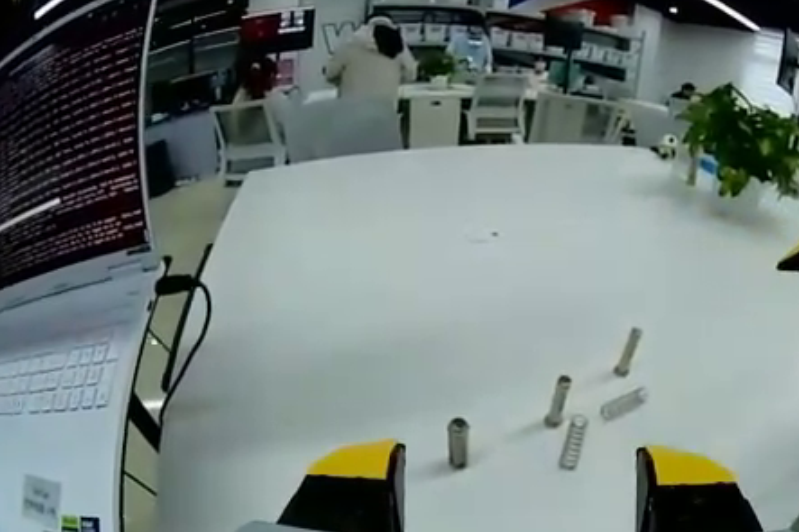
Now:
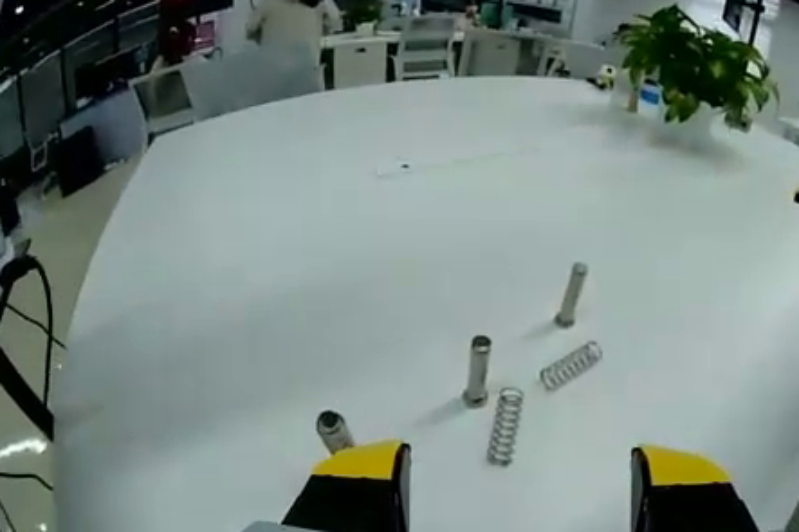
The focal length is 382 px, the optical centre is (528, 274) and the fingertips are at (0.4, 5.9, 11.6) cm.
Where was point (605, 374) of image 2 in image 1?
[649, 412]
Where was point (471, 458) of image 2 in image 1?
[545, 468]
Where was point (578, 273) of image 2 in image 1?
[634, 335]
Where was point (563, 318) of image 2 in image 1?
[621, 369]
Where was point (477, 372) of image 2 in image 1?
[557, 402]
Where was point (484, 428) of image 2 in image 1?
[557, 445]
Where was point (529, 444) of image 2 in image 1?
[589, 461]
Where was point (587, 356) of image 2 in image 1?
[636, 398]
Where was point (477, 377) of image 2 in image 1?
[557, 406]
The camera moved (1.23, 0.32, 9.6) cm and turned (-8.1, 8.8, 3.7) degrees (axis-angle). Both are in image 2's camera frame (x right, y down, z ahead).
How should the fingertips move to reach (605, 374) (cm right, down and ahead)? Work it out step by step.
Match in image 1: (649, 412)
Lens distortion: too large to triangulate
Depth ≈ 27.8 cm
Right of the camera ≈ 5.8 cm
Down from the camera ≈ 7.5 cm
From the fingertips = (right, down, depth) - fingertips = (5.8, 7.5, 27.8) - (0.4, 5.9, 11.6) = (5.4, 1.6, 16.2) cm
Between the fingers? no
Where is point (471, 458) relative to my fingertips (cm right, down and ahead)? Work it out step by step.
Match in image 1: (545, 468)
Lens distortion: too large to triangulate
Depth ≈ 21.0 cm
Right of the camera ≈ -3.4 cm
Down from the camera ≈ 11.1 cm
From the fingertips = (right, down, depth) - fingertips = (-3.4, 11.1, 21.0) - (0.4, 5.9, 11.6) = (-3.8, 5.2, 9.4) cm
Between the fingers? no
